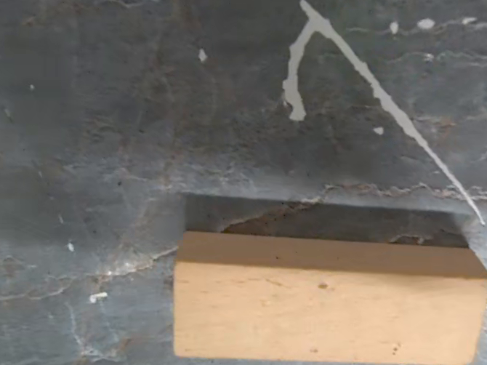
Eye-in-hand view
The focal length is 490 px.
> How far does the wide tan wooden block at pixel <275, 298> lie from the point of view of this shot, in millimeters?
113 millimeters
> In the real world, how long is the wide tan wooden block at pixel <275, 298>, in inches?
2.9 inches
